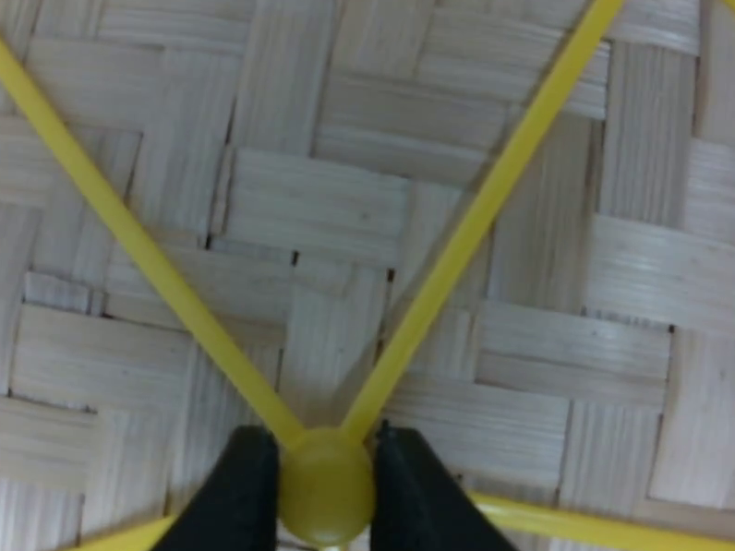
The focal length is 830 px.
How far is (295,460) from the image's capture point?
10.6 cm

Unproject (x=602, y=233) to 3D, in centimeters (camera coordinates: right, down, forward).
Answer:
(3.4, -0.6, 12.4)

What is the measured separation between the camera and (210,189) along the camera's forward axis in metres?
0.116

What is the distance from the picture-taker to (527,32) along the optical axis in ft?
0.406

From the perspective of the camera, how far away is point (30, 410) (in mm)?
111

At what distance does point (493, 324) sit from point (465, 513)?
0.118 ft

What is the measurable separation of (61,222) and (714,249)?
94 mm

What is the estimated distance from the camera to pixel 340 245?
0.382 feet

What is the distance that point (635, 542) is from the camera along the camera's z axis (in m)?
0.125

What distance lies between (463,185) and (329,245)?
0.070 feet

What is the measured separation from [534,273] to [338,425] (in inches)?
1.42

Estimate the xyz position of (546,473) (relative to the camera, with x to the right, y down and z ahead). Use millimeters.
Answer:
(26, 28, 122)

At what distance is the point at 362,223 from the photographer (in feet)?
0.385

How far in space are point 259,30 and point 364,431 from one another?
0.188ft

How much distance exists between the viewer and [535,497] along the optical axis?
0.121m

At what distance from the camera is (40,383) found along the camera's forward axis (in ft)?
0.365

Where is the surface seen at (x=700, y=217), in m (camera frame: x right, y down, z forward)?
(0.048, -0.008, 0.126)

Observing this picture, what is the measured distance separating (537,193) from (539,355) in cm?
2.4
